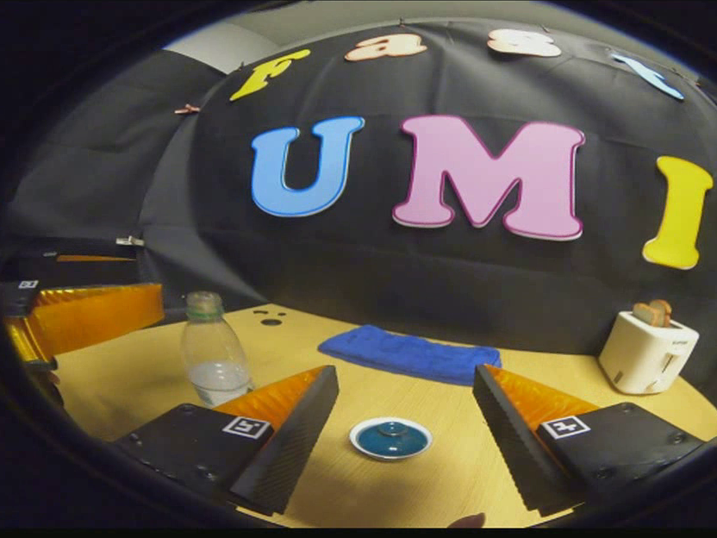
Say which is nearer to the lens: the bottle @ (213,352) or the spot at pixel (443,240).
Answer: the bottle @ (213,352)
